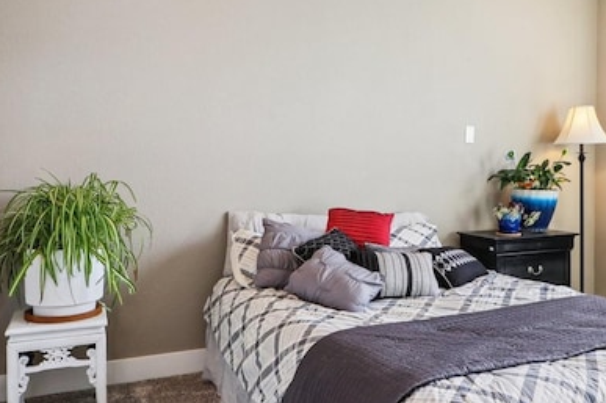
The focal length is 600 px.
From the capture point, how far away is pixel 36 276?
2.54 meters

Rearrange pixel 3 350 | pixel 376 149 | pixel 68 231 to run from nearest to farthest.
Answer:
1. pixel 68 231
2. pixel 3 350
3. pixel 376 149

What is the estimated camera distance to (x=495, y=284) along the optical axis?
2773 mm

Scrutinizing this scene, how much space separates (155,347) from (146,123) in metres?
1.14

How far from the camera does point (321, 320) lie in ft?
7.26

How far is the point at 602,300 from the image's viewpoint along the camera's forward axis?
2351 millimetres

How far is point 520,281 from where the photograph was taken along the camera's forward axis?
2808 millimetres

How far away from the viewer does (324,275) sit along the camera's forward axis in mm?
2500

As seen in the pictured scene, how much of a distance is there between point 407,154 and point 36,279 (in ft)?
7.00

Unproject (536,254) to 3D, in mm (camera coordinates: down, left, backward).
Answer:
(330, -1439, -3563)

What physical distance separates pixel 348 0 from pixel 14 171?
1967 millimetres

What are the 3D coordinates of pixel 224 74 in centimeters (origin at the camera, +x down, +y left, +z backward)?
(-68, 41, -321)

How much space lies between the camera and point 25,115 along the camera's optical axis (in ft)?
9.55

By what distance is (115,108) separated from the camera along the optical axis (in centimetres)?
304

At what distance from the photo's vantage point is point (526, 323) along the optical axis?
2049mm

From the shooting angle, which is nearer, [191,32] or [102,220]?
[102,220]

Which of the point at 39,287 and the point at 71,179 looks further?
the point at 71,179

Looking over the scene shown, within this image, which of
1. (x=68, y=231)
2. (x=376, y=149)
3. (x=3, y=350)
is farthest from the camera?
(x=376, y=149)

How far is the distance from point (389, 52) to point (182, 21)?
123 cm

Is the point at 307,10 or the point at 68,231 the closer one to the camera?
the point at 68,231

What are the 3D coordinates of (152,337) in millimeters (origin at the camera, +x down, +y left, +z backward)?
(689, 752, -3176)

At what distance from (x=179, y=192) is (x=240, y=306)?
2.59 feet

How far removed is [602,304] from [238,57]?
2157 mm
